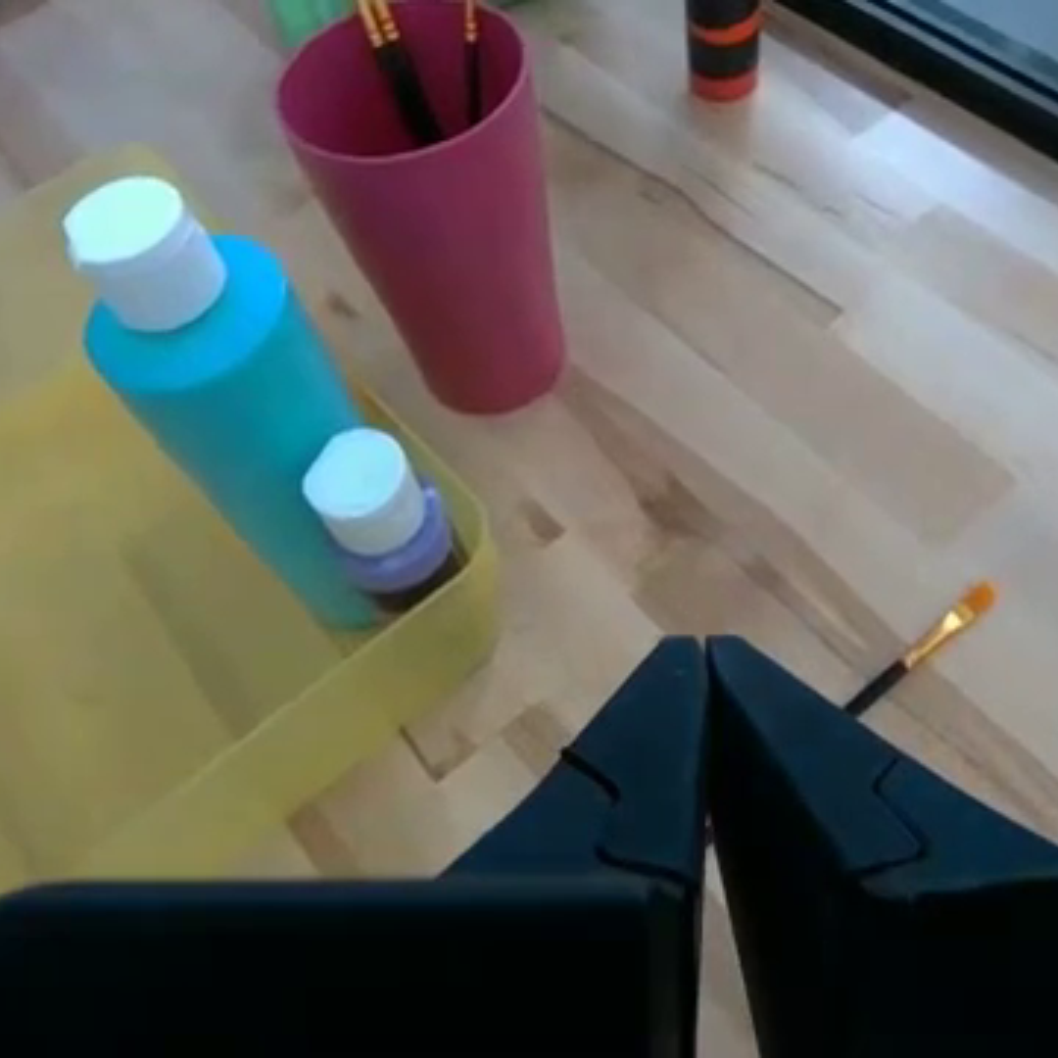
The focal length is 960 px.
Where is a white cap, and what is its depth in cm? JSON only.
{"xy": [142, 248], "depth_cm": 19.8}
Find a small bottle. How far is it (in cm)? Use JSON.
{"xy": [371, 498], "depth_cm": 23.7}
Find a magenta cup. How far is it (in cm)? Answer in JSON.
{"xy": [436, 207], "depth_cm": 27.5}
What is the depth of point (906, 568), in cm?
32.3
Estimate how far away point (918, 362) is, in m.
0.365
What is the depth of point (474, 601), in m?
0.277
